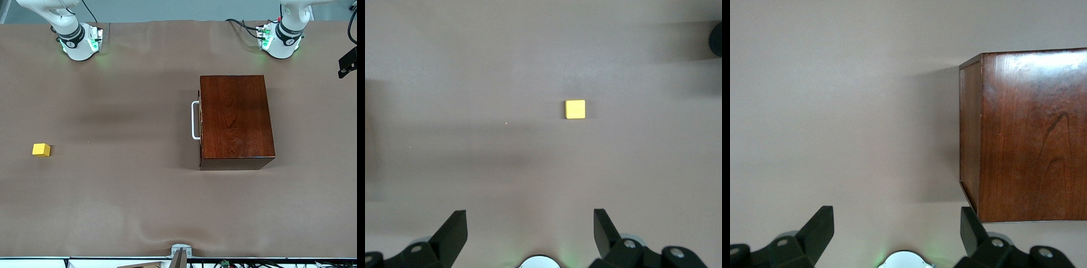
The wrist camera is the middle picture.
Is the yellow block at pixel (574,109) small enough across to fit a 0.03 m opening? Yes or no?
no
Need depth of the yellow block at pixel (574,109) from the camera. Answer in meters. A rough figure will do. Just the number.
0.58
